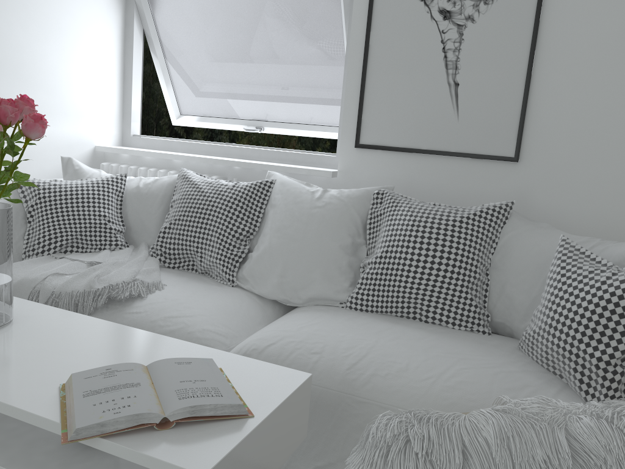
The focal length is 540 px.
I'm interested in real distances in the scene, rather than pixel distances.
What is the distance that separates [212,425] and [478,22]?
6.43 ft

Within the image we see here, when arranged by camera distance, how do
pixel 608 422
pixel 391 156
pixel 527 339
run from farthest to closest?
pixel 391 156, pixel 527 339, pixel 608 422

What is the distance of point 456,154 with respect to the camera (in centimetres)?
235

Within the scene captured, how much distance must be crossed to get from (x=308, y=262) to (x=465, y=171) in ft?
2.75

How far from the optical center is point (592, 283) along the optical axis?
1.47 m

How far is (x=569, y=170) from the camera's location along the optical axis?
2.20m

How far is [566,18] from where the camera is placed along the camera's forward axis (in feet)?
7.00

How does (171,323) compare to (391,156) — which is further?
(391,156)

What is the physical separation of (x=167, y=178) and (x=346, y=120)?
2.91 feet

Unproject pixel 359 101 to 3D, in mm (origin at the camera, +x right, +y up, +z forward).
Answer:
(217, 611, 2481)

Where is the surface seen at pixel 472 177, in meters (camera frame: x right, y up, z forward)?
(0.69, 0.25, 2.35)

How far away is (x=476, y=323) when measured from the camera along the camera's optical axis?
183 cm

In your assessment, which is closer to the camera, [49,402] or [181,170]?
[49,402]

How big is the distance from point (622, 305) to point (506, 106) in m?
1.12

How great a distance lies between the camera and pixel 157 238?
2.36 metres

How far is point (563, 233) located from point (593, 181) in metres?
0.46

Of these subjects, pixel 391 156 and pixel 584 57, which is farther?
pixel 391 156

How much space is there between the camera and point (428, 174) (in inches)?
95.2

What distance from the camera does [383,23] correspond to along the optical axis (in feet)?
7.88

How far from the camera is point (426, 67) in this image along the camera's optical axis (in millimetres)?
2355

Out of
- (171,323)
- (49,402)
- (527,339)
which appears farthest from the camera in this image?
(171,323)

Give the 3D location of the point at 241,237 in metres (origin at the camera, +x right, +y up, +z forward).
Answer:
(-0.29, -0.01, 2.24)

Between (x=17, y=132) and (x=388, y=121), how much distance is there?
60.8 inches
